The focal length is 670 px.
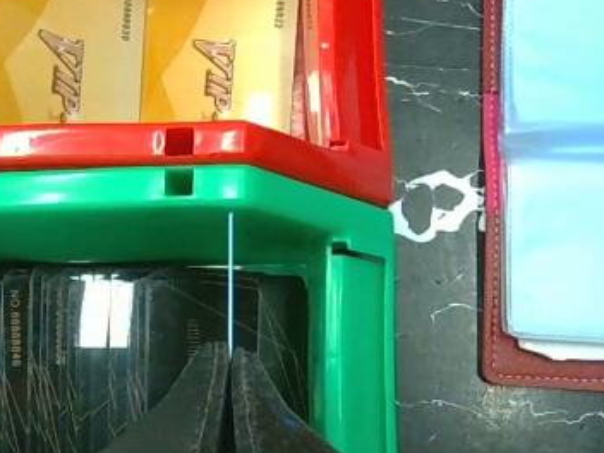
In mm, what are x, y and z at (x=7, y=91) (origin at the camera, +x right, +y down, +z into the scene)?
(-96, -44, 215)

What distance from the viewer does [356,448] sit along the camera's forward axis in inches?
7.14

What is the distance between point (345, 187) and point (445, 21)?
0.322 feet

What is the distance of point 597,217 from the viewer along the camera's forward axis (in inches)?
9.06

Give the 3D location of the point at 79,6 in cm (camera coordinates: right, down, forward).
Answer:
(-7.8, -7.7, 23.6)

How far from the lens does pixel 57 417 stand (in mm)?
204

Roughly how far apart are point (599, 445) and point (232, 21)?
191 mm

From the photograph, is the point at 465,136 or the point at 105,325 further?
the point at 465,136

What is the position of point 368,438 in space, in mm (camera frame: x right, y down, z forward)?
(18, 59, 185)

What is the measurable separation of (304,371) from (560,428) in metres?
0.09

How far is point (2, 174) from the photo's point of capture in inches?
6.37

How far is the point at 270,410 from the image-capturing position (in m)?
0.10

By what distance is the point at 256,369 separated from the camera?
4.82 inches

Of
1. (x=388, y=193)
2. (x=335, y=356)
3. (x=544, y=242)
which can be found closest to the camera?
(x=335, y=356)

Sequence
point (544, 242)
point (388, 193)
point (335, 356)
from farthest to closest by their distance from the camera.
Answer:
point (544, 242)
point (388, 193)
point (335, 356)

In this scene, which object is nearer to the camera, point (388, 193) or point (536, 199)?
point (388, 193)

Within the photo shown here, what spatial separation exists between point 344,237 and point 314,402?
0.05 metres

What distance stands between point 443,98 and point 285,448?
186 mm

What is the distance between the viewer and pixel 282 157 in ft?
0.56

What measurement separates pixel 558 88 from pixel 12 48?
18.3 cm

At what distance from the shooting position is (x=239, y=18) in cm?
24.9

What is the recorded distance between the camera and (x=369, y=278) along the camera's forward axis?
0.20 m
